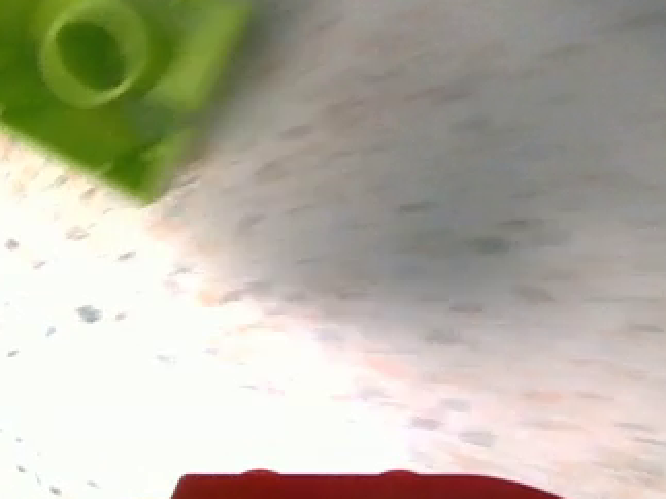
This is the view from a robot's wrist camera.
- distance from camera to the spot at pixel (231, 56) (cm): 13.2
- the spot at pixel (603, 120) depth (from camera) (cm): 13.2
- camera-to-loose green brick @ (95, 46) distance (cm): 11.3
